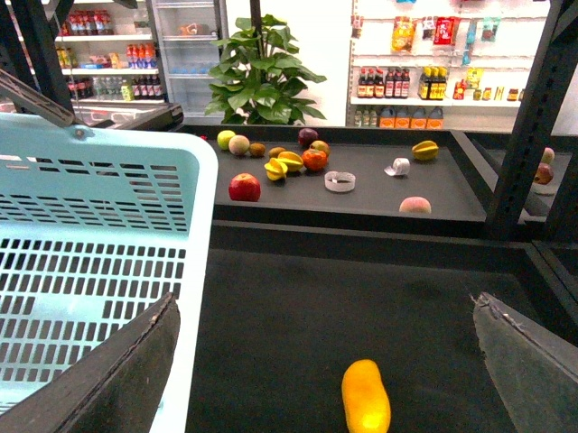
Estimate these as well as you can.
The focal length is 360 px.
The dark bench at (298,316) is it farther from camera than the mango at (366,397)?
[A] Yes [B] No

[A] Yes

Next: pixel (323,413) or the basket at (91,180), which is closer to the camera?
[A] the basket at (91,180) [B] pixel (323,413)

[A] the basket at (91,180)

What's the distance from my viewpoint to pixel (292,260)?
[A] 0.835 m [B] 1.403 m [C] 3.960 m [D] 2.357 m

[A] 0.835 m

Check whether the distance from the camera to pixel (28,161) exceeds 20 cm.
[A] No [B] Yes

[B] Yes

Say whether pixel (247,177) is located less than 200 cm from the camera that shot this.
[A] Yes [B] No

[A] Yes

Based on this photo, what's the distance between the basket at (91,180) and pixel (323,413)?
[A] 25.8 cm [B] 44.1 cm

[B] 44.1 cm

